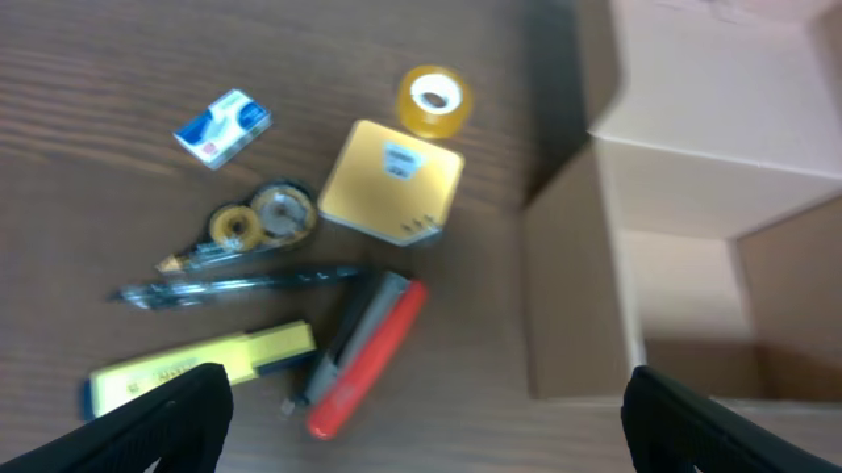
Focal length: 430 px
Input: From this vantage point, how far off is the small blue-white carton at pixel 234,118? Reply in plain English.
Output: Looking through the camera, the small blue-white carton at pixel 234,118 is about 280 mm away.
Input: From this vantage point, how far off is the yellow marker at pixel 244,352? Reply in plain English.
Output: Looking through the camera, the yellow marker at pixel 244,352 is about 233 mm away.
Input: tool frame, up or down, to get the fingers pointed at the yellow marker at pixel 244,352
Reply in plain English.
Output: For pointing at the yellow marker at pixel 244,352, the required vertical shift in the gripper's own frame is down.
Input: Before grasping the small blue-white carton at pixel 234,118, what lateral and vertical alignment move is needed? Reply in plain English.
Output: To line the gripper up with the small blue-white carton at pixel 234,118, it should move 124 mm left and 19 mm up.
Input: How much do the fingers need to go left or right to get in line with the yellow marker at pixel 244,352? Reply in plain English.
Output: The horizontal offset in the image from the tool tip to the yellow marker at pixel 244,352 is 98 mm left.
